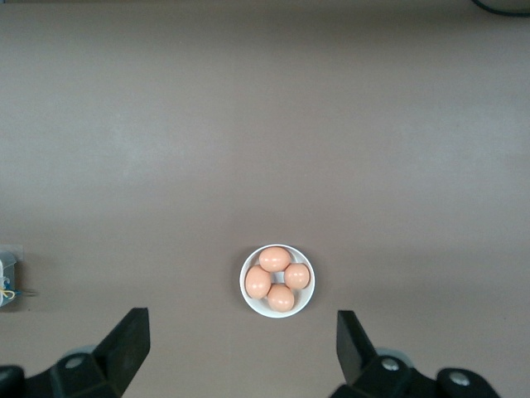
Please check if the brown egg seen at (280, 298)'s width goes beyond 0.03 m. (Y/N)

Y

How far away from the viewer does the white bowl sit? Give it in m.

0.517

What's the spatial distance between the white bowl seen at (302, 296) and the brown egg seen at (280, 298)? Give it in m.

0.040

